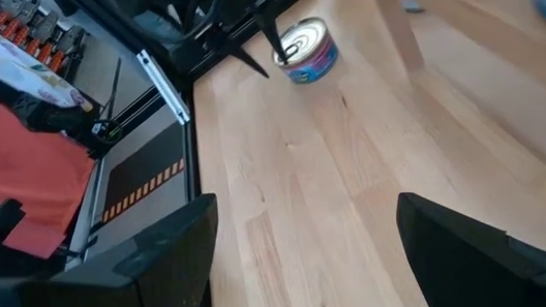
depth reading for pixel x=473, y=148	29.1 cm.
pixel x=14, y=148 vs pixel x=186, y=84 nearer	Pixel x=186, y=84.
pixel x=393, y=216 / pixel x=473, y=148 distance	9.1 cm.
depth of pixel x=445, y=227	8.3 cm.
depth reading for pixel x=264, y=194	41.1 cm.
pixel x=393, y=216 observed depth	30.2 cm.
